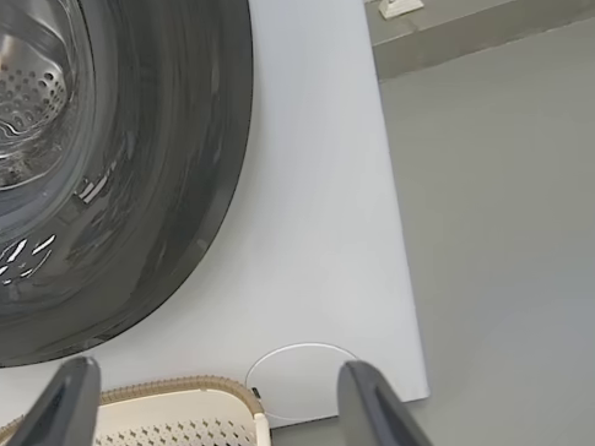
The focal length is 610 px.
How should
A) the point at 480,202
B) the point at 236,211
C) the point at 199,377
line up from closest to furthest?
the point at 236,211, the point at 199,377, the point at 480,202

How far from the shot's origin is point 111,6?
12.79 inches

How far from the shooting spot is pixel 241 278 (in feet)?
1.525

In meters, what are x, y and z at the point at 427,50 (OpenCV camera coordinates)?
(0.217, -0.294, 1.121)

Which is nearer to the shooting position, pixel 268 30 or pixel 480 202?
pixel 268 30

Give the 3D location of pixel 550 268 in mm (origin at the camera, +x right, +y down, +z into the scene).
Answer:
(261, 50, 682)

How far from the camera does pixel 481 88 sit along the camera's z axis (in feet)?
3.378

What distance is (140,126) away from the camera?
35.8 centimetres

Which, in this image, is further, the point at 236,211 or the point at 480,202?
the point at 480,202

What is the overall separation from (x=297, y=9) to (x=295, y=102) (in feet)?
0.182

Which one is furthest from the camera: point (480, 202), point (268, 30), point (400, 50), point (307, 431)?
point (400, 50)

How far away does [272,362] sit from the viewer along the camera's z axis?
0.522 metres

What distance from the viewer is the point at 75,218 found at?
400 mm

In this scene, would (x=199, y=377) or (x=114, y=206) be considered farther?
(x=199, y=377)

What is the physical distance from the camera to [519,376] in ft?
1.906

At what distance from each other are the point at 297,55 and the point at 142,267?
0.166 meters

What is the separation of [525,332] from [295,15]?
16.08 inches

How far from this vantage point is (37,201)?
0.425 metres

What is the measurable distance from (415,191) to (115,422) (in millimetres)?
509

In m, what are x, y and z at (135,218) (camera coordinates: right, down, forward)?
(-0.105, -0.003, 0.385)

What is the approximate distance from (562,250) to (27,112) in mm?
561

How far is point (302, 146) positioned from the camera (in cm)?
40.7

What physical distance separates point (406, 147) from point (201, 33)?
664mm
